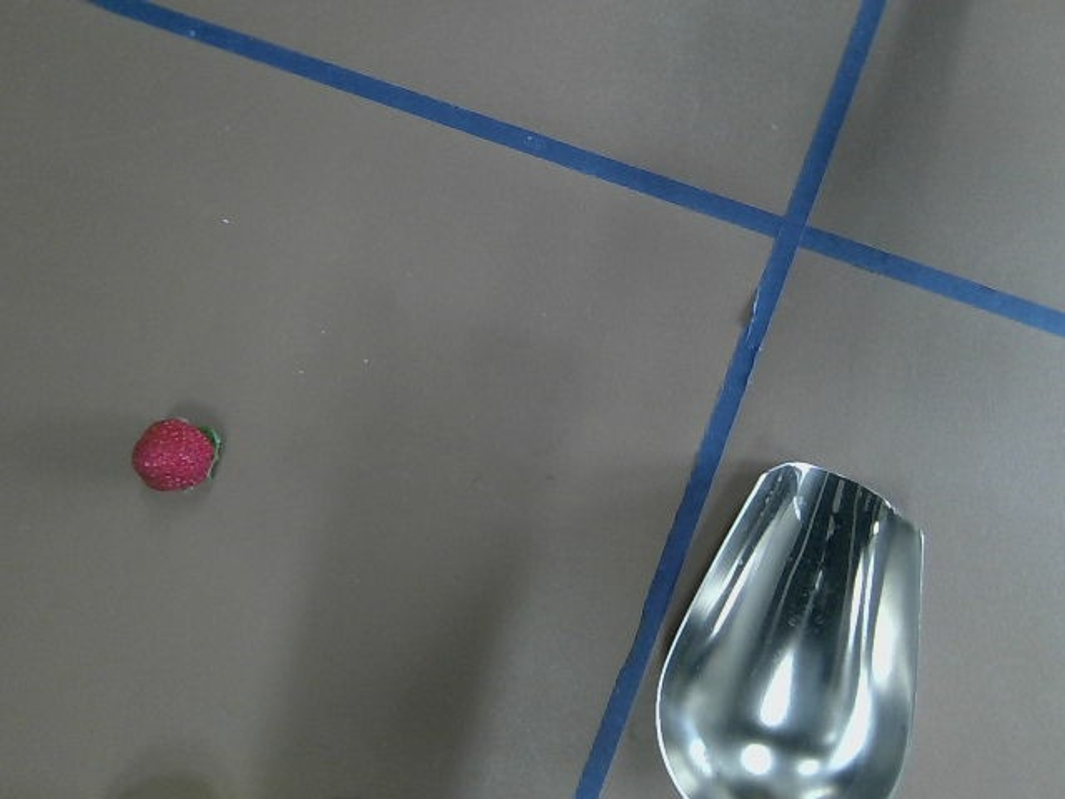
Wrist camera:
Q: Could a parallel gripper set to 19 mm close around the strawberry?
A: No.
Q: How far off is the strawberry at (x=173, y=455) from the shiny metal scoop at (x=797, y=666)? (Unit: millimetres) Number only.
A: 274
